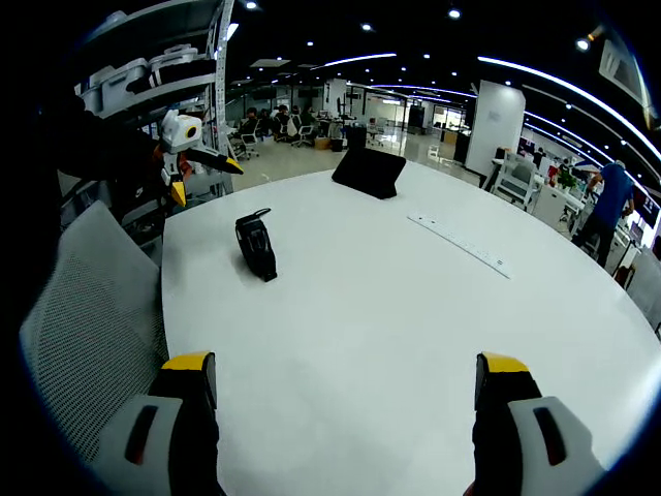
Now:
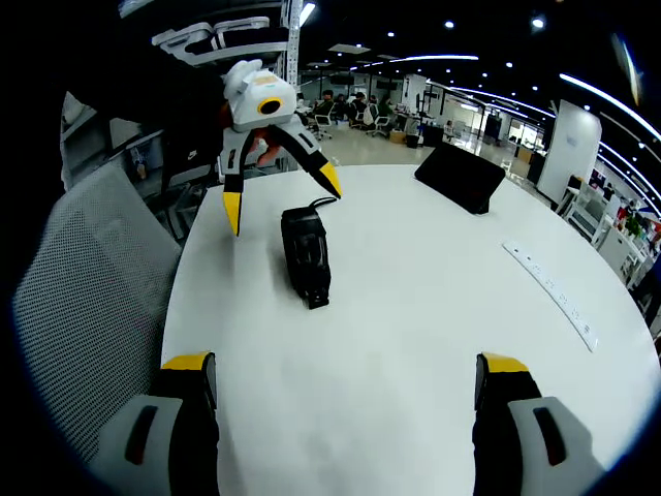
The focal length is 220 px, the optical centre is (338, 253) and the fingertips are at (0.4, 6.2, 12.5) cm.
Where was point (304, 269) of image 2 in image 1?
[257, 254]
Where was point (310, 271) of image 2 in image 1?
[261, 255]
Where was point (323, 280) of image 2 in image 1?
[271, 261]
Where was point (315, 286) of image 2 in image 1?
[266, 266]
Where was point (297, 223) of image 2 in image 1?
[247, 224]
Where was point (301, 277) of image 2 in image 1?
[257, 263]
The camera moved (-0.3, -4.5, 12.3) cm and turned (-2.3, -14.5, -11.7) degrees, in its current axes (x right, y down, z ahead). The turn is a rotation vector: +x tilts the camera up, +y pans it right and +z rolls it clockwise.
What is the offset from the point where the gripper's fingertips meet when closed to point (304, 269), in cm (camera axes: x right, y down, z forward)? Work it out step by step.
Match in image 1: (257, 254)
Lens distortion: small
Without the rotation = (257, 254) rotated by (2.3, 14.5, 11.7) degrees = (318, 235)
Shift in y = 235 − 269 = -34 px
Pixels from centre = 235 − 253 = -18 px
Depth = (focal length × move down − pixels from centre × move ahead) / shift = (220 × (-4.5) − (-18) × 12.3) / (-34) = (-990 − (-221.4)) / (-34) = -768.6 / (-34) = 22.6 cm
Right of the camera = (x − centre x) × depth / focal length = (304 − 338) × 22.6 / 220 = -3.5 cm
Down from the camera = (y − centre y) × depth / focal length = (269 − 253) × 22.6 / 220 = 1.6 cm
From the fingertips = (right, down, depth) − fingertips = (-3.5, 1.6, 22.6) − (0.4, 6.2, 12.5) = (-3.9, -4.6, 10.1) cm
Between the fingers? no
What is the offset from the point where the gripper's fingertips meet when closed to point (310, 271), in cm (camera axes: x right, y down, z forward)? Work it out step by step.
Match in image 1: (261, 255)
Lens distortion: small
Without the rotation = (261, 255) rotated by (2.3, 14.5, 11.7) degrees = (321, 237)
Shift in y = 237 − 271 = -34 px
Pixels from centre = 237 − 253 = -16 px
Depth = (focal length × move down − pixels from centre × move ahead) / shift = (220 × (-4.5) − (-16) × 12.3) / (-34) = (-990 − (-196.8)) / (-34) = -793.2 / (-34) = 23.3 cm
Right of the camera = (x − centre x) × depth / focal length = (310 − 338) × 23.3 / 220 = -3.0 cm
Down from the camera = (y − centre y) × depth / focal length = (271 − 253) × 23.3 / 220 = 1.9 cm
From the fingertips = (right, down, depth) − fingertips = (-3.0, 1.9, 23.3) − (0.4, 6.2, 12.5) = (-3.4, -4.3, 10.8) cm
Between the fingers? no
